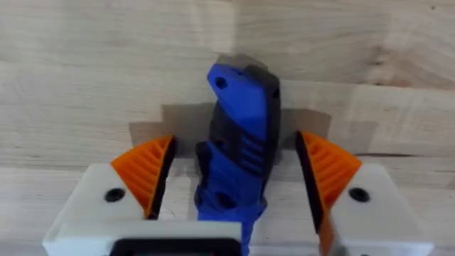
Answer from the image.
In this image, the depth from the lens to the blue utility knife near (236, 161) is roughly seventeen centimetres.
